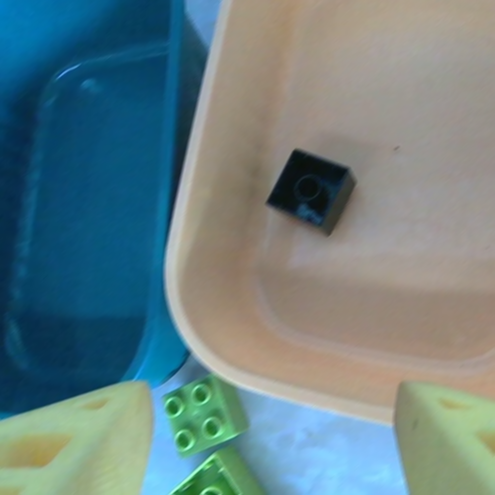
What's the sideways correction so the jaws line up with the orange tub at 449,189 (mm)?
87 right
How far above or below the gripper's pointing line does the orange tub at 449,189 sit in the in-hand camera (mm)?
1 up
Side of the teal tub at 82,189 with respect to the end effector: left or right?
left
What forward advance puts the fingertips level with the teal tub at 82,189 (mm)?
207
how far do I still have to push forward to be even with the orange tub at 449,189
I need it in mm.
134
